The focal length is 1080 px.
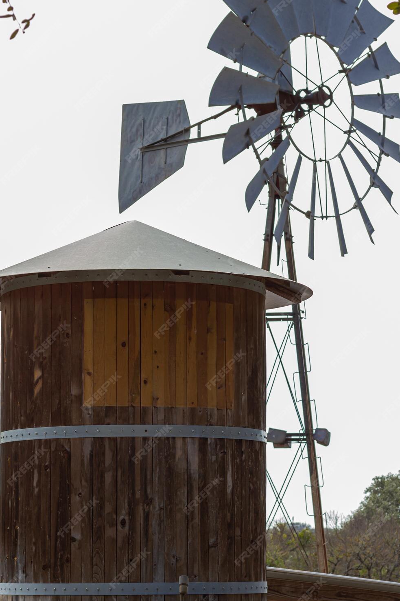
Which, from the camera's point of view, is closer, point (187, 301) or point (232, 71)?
point (187, 301)

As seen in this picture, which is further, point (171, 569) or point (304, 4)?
point (304, 4)

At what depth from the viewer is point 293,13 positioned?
11.6 meters

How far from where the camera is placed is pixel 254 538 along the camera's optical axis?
822 centimetres

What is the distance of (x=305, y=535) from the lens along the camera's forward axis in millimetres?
35798

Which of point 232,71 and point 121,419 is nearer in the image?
point 121,419

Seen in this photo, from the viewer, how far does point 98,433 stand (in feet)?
25.3

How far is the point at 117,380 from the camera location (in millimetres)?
7768

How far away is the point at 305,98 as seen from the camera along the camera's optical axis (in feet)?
39.3

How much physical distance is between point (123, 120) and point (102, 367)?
3.62m

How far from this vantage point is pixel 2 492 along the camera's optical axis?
8306 millimetres

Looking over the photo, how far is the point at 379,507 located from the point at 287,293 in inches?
2015

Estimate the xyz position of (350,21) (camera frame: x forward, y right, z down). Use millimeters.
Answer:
(11789, 1625, -3011)

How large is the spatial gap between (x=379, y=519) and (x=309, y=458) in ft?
120

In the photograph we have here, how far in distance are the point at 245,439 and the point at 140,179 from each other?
3.21 meters

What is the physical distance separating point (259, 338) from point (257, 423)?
69 centimetres

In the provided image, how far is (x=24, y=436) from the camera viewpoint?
315 inches

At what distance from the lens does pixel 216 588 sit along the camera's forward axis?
7.79 metres

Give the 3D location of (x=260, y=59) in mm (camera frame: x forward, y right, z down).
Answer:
(11428, 635, -2526)

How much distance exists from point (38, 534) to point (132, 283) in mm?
1948

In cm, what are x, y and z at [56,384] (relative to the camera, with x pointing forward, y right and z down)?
(788, -105, 61)
